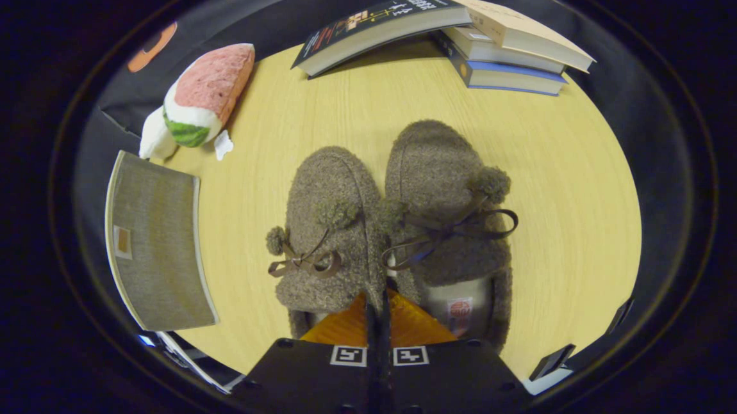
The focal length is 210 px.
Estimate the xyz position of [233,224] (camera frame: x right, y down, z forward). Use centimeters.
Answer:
(-17.2, 2.7, 22.1)

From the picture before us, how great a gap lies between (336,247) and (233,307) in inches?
8.58

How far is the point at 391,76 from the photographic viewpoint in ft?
0.74

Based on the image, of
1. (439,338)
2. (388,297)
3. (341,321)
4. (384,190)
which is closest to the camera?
(439,338)

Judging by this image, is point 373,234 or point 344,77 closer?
point 373,234

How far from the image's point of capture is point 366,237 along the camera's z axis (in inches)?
5.51

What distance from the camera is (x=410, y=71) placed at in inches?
8.76

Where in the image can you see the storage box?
(157, 249)

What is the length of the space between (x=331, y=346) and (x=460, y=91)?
29.9 cm

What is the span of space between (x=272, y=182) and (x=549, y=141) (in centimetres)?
33.0

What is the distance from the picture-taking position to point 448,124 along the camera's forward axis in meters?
0.19

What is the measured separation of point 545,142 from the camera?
159 mm

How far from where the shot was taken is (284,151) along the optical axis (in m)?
0.23

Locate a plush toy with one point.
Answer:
(203,96)

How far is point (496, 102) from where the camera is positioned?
18.5cm

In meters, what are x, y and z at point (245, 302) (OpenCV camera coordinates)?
(-0.159, 0.140, 0.200)

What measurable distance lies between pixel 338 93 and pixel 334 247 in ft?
0.74

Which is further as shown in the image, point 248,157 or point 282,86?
point 282,86

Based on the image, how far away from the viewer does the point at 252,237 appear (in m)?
0.21
